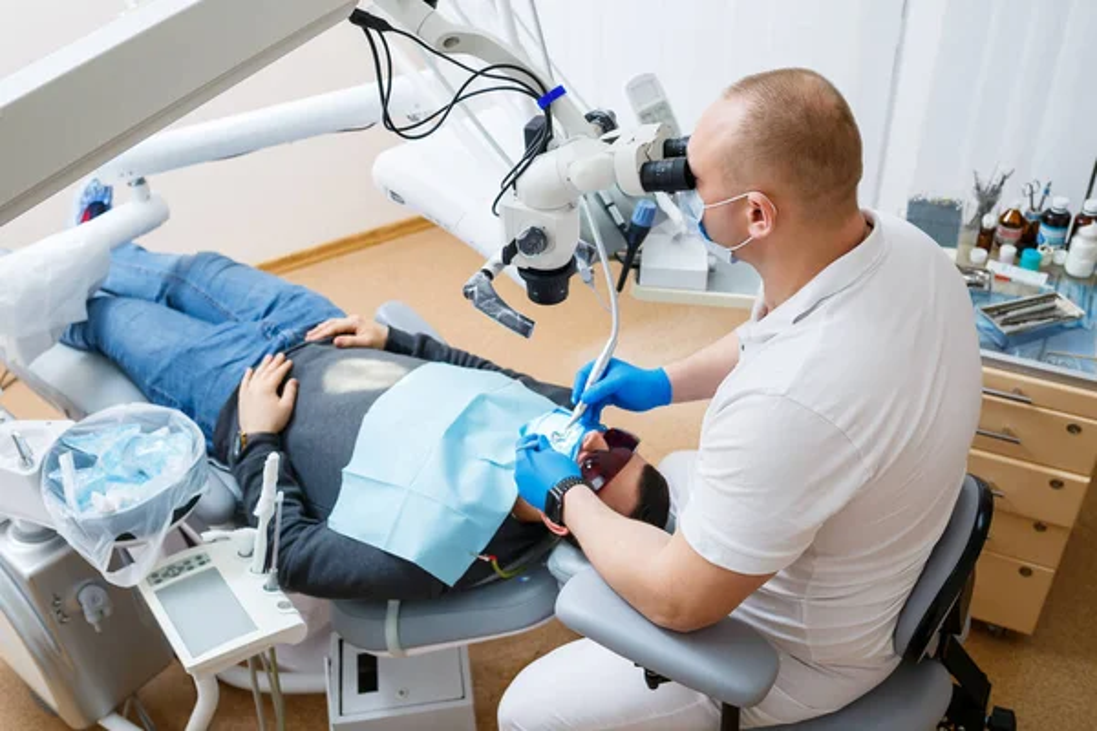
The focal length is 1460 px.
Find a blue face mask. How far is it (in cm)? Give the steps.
Pixel: (697, 223)
Edge pixels: (686, 190), (735, 260)
Size in the image = √((735 - 686)² + (260 - 190)²) = 85 px
Actual size ≈ 10.1 cm
Distance = focal length · actual size / size in the image = 1460 · 10.1 / 85 = 173.5 cm
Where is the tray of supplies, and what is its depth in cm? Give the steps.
Pixel: (1032, 313)
Edge pixels: (986, 317), (1083, 309)
Size in the image = √((1083 - 986)² + (317 - 309)²) = 97 px
Actual size ≈ 14.7 cm
Distance = focal length · actual size / size in the image = 1460 · 14.7 / 97 = 221.3 cm
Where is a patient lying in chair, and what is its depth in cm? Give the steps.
Pixel: (315, 410)
Edge pixels: (90, 300), (660, 525)
Size in the image = √((660 - 90)² + (525 - 300)²) = 613 px
Actual size ≈ 95.6 cm
Distance = focal length · actual size / size in the image = 1460 · 95.6 / 613 = 227.7 cm
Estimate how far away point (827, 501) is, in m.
1.594
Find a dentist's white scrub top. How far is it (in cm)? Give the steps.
Pixel: (840, 461)
Edge pixels: (777, 720), (894, 220)
Size in the image = √((894 - 777)² + (720 - 220)²) = 514 px
Actual size ≈ 57.2 cm
Distance = focal length · actual size / size in the image = 1460 · 57.2 / 514 = 162.5 cm
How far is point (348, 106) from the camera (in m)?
1.965
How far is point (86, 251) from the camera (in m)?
2.283
